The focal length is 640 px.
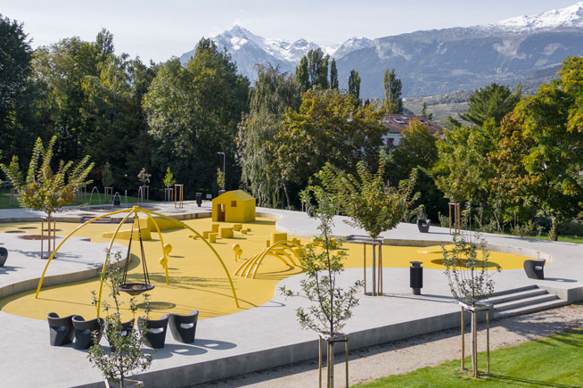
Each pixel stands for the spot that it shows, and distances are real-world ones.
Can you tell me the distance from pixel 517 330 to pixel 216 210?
24.5 metres

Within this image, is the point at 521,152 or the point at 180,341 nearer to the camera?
the point at 180,341

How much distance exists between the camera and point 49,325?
13.3 meters

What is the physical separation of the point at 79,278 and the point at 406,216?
1063 cm

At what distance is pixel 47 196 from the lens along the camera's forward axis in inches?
885

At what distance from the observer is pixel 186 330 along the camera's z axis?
44.9 feet

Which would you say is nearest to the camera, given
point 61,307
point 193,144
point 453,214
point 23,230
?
point 61,307

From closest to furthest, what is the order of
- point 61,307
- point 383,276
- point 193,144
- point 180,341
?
point 180,341 < point 61,307 < point 383,276 < point 193,144

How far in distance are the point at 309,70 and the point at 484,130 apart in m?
39.7

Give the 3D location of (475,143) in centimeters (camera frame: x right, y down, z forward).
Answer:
(1029, -288, 3634)

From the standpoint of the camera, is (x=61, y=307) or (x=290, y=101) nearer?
(x=61, y=307)

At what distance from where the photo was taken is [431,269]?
76.1 feet

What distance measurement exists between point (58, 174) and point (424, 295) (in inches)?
521

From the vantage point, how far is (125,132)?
5837cm

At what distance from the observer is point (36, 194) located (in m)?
22.6

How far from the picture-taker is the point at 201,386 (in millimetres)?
12175

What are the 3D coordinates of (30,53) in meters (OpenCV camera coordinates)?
(-24.24, -12.99, 57.72)

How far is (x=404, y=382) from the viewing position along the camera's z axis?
1241 centimetres

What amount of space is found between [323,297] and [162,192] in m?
46.8

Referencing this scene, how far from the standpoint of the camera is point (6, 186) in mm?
55129

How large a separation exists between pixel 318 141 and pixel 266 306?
26.9 meters

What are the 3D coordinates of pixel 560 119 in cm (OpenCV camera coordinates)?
(1329, -370, 3226)

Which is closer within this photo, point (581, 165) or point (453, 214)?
point (581, 165)
